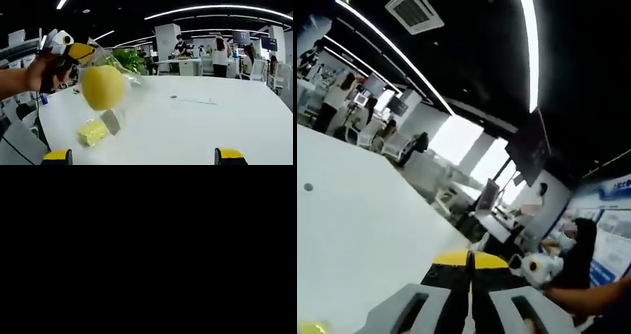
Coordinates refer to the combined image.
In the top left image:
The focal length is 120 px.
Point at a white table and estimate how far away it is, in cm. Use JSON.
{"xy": [200, 134], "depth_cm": 32.1}
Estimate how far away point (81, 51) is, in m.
0.187
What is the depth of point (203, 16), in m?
3.680
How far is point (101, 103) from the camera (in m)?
0.168
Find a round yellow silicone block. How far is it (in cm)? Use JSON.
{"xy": [102, 86], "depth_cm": 16.2}
